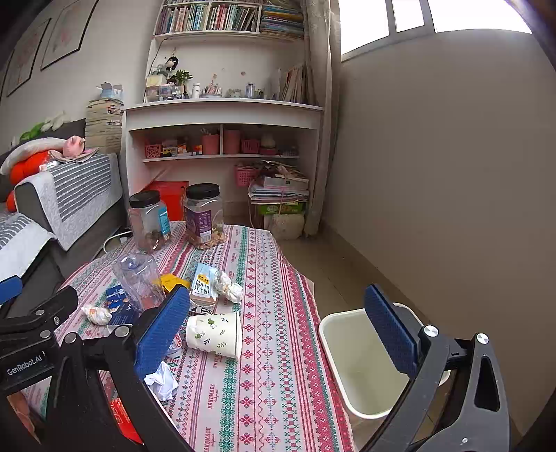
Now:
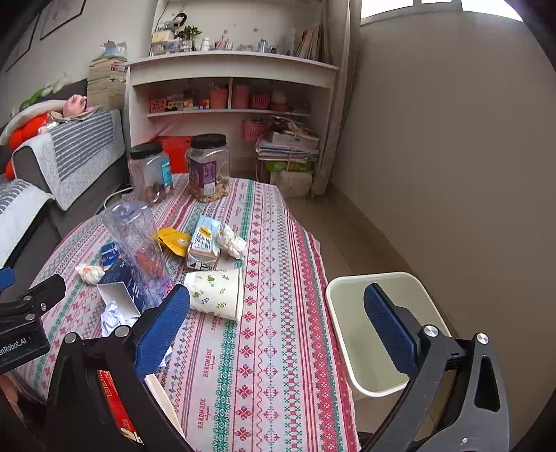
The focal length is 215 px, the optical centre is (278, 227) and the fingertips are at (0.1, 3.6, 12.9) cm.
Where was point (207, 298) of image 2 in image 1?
[208, 339]
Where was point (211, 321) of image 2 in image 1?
[213, 360]
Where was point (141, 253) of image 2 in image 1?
[145, 297]
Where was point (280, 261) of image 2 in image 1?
[275, 303]
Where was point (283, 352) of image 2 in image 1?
[281, 384]
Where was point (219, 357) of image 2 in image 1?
[221, 390]
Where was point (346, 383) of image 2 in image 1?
[342, 408]
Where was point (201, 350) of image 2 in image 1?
[204, 385]
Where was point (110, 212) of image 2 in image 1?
[119, 263]
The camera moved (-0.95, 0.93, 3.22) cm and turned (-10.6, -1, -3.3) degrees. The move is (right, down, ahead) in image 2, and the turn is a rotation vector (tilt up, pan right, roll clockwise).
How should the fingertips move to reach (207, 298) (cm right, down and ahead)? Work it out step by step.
In image 1: (208, 339)
Lens distortion: too large to triangulate
Depth by eye ≈ 25.7 cm
Right of the camera ≈ -9.2 cm
Down from the camera ≈ 9.3 cm
From the fingertips = (right, down, depth) - fingertips = (-9.2, 9.3, 25.7) - (0.1, 3.6, 12.9) = (-9.3, 5.7, 12.8) cm
Is that point where the fingertips would close? no
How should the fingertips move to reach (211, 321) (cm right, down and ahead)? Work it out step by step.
In image 1: (213, 360)
Lens distortion: too large to triangulate
Depth by eye ≈ 27.3 cm
Right of the camera ≈ -9.5 cm
Down from the camera ≈ 13.4 cm
From the fingertips = (right, down, depth) - fingertips = (-9.5, 13.4, 27.3) - (0.1, 3.6, 12.9) = (-9.6, 9.8, 14.4) cm
Is that point where the fingertips would close? no
